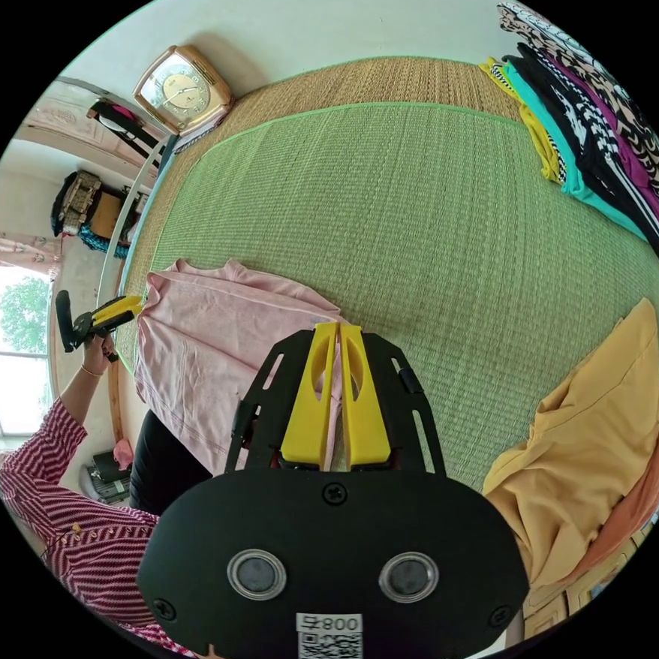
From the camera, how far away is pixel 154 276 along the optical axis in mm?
440

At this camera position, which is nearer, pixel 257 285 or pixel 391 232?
pixel 391 232

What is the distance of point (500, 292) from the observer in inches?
7.33

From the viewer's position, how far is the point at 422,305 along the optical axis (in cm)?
22.1

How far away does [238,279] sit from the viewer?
1.020ft

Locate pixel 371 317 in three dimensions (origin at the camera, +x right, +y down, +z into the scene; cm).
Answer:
(4.9, -1.5, 24.2)

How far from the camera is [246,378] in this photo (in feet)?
0.976

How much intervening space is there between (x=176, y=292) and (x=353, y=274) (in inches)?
16.02

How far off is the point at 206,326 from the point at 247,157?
38.0 centimetres

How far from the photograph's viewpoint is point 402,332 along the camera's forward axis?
0.746 feet

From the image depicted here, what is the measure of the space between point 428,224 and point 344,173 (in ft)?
0.507

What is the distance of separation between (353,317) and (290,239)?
155 millimetres

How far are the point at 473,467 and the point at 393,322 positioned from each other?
0.203 metres

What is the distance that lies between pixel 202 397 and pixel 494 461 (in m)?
0.459

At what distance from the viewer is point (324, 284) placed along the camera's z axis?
269mm

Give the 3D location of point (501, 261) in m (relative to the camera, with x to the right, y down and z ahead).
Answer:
(0.197, -0.079, 0.186)

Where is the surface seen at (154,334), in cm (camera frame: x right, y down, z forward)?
(-43.5, 1.1, 42.0)

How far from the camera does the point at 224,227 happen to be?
36.2cm

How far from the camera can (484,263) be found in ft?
0.639

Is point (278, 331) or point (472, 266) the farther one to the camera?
point (278, 331)

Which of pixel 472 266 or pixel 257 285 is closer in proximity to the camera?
pixel 472 266
